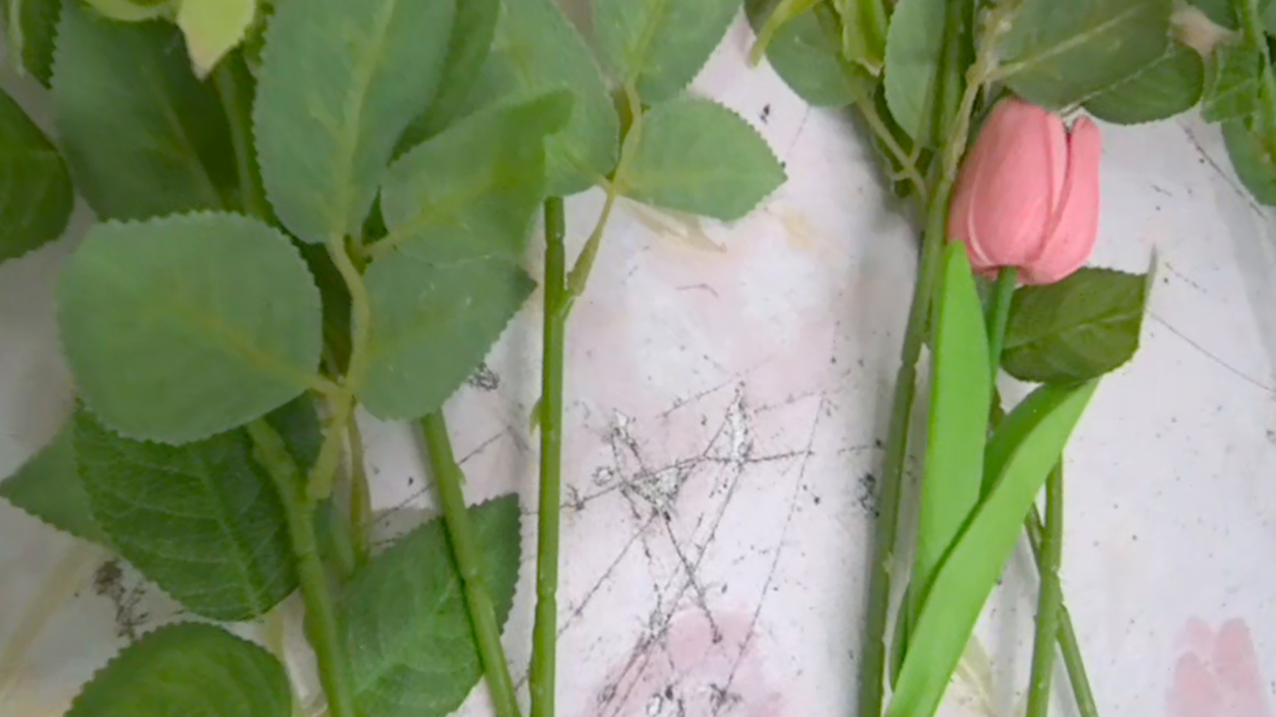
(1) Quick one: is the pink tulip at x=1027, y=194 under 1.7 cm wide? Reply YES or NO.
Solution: NO
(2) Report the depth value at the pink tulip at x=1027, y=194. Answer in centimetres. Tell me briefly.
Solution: Along the camera's viewing axis, the pink tulip at x=1027, y=194 is 22.7 cm out.
